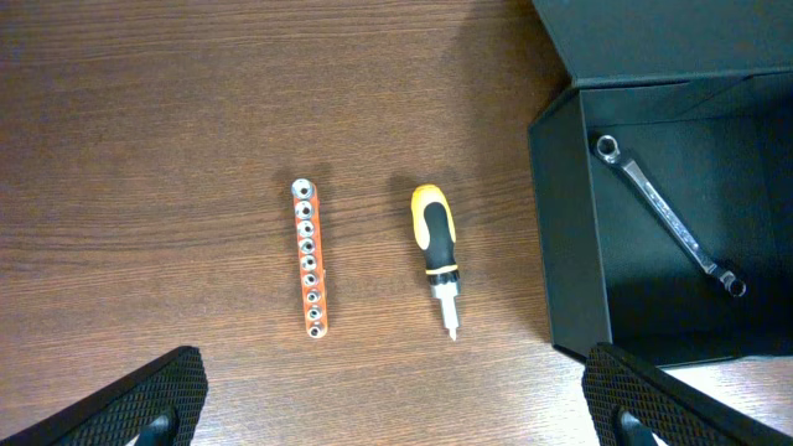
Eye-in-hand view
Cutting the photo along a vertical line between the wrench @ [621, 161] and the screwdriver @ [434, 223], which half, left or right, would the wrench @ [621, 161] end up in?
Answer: Right
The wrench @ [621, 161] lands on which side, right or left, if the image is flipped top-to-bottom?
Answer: Right
